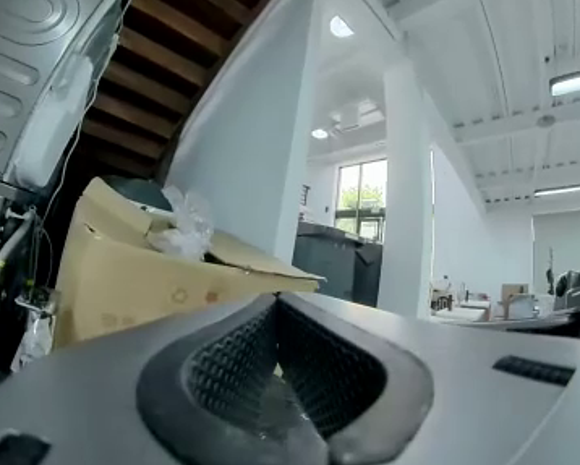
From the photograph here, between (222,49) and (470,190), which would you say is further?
(470,190)

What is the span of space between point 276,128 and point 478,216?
231.91 inches

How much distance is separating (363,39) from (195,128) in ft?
5.092

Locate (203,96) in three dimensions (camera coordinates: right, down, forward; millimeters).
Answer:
(-639, -990, 1543)

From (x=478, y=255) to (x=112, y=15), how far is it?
6.804 meters

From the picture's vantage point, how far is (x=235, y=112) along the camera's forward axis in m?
1.365

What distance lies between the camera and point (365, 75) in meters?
2.371

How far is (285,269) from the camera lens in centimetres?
62.5

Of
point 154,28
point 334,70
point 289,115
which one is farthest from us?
point 334,70

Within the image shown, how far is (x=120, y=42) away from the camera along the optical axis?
3.401 ft

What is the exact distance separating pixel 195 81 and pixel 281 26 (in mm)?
725

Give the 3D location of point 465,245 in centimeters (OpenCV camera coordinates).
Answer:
(396.7, 43.9, 507.1)

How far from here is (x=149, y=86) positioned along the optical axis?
1.407m

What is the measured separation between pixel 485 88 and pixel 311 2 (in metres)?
2.073

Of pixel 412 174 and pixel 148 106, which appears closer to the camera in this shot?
pixel 412 174

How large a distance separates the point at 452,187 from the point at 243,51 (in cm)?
523.6

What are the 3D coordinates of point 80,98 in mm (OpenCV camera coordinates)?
(-686, -407, 549)

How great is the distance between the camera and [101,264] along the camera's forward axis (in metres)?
0.331

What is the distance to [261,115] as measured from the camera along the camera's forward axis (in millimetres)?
1125

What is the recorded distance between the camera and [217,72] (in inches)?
56.32

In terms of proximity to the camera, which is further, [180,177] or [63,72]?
[180,177]

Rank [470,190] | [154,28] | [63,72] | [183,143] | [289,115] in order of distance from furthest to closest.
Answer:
[470,190] → [183,143] → [154,28] → [289,115] → [63,72]

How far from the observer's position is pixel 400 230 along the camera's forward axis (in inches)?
55.24
